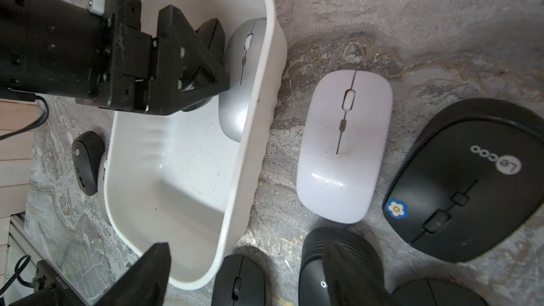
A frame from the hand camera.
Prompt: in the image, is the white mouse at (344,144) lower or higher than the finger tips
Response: higher

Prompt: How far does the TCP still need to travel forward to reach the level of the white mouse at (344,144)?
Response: 0.075 metres

